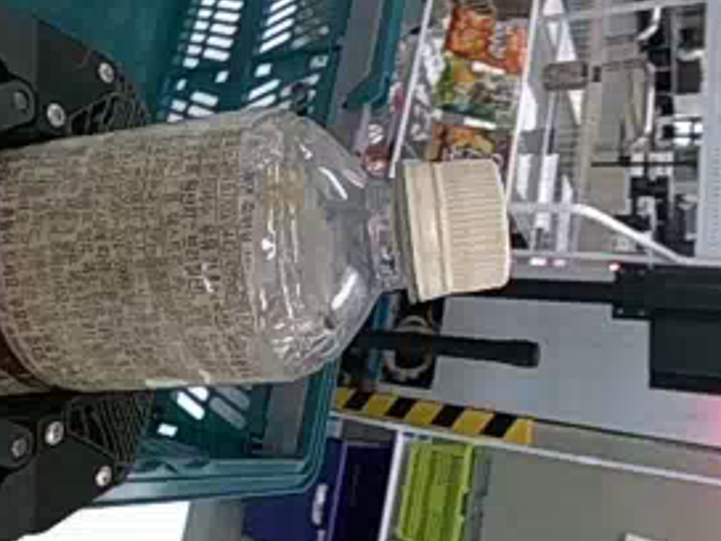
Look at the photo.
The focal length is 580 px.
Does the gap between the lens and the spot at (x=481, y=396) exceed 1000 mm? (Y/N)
Y
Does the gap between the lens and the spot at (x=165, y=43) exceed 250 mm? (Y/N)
Y
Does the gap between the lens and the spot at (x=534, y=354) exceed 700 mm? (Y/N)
Y
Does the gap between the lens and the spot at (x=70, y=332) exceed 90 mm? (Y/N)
Y
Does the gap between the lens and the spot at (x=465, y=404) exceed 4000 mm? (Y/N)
N
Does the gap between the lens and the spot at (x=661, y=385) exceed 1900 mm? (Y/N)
N
